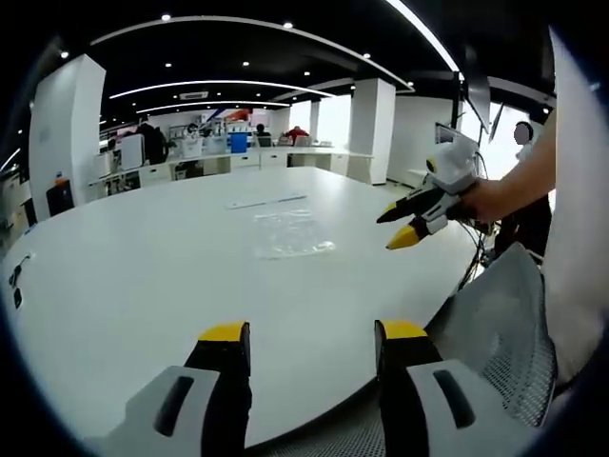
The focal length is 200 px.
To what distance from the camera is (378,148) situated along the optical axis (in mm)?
4099

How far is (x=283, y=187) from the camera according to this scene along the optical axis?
85.5 cm

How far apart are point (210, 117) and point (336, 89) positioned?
4194 mm

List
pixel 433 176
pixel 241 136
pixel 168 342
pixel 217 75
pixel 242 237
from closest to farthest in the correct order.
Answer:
pixel 168 342 < pixel 433 176 < pixel 242 237 < pixel 241 136 < pixel 217 75

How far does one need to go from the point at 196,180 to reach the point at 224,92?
6512 mm

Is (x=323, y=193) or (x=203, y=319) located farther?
(x=323, y=193)

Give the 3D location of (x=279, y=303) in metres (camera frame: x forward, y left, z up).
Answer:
(0.278, 0.044, -0.110)

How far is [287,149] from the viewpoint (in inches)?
129.81

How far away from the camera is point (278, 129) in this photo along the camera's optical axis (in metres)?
6.036

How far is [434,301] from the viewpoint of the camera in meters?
0.285

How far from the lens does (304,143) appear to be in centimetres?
415.7

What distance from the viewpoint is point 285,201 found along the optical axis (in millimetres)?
689

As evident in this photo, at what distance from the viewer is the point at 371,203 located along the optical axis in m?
0.740

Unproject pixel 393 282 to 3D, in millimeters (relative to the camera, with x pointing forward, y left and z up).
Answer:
(334, -152, -99)

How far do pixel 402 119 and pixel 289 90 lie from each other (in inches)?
145.45

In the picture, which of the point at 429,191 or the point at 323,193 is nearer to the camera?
the point at 429,191

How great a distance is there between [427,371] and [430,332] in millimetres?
248

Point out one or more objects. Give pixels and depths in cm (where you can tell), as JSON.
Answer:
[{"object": "thin strip", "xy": [266, 201], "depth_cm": 67.4}, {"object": "clear plastic zip bag", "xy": [293, 234]}]
